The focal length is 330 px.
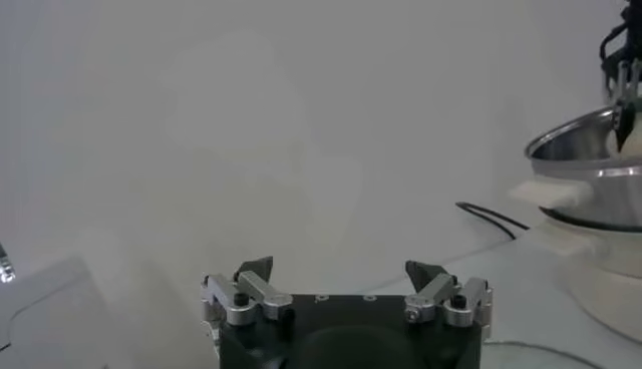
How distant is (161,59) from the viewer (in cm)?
57.2

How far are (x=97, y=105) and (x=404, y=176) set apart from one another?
569 mm

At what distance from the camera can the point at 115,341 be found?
23.24 inches

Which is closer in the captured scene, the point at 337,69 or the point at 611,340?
the point at 611,340

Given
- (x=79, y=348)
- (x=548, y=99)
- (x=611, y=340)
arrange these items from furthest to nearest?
(x=548, y=99) > (x=79, y=348) > (x=611, y=340)

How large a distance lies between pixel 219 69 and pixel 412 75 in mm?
349

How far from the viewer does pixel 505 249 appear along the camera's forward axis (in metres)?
0.689

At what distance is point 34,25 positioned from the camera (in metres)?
0.547

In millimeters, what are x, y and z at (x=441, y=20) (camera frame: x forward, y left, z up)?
(590, -217, 304)

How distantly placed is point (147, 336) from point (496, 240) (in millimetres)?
731

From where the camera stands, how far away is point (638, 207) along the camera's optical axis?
30.9 cm

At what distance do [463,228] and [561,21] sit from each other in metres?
0.415

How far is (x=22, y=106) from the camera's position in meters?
0.563

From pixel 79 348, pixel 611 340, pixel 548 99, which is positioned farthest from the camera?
pixel 548 99

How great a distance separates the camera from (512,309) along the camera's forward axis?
19.58 inches

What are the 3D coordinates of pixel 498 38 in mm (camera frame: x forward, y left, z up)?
(598, -323, 276)

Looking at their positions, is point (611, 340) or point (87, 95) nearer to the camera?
point (611, 340)

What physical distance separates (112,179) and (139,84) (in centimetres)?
17.8

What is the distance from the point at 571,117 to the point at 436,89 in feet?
0.869

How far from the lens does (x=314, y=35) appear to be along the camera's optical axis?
58.5cm

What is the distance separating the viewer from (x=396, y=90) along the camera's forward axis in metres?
0.609

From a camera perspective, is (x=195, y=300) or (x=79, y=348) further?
(x=195, y=300)

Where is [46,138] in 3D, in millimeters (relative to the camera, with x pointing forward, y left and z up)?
(574, 481, 89)
